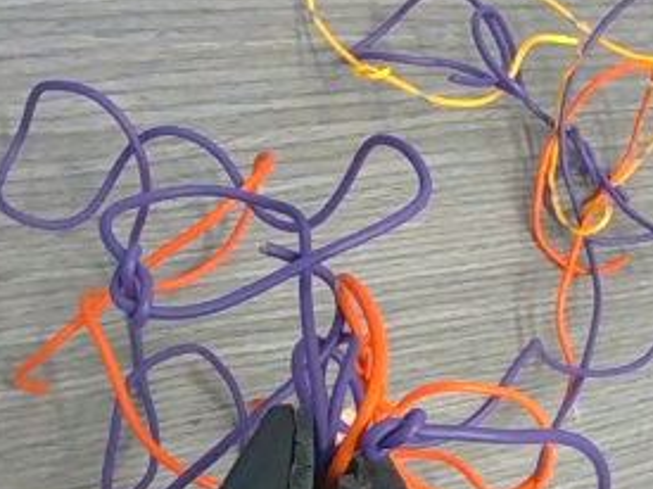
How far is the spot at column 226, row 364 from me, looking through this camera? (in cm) 23.2
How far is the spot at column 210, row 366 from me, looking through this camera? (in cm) 23.0
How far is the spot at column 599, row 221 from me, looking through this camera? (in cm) 28.7
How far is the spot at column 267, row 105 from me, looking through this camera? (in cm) 25.4
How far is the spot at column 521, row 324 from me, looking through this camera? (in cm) 26.8
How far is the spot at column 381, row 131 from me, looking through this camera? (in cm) 26.5
